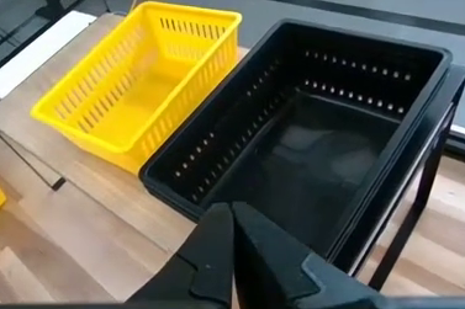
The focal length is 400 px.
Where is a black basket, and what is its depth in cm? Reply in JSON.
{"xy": [295, 139], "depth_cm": 27.1}
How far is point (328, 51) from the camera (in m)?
0.265
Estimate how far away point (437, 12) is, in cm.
179.1
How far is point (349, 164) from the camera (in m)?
0.248
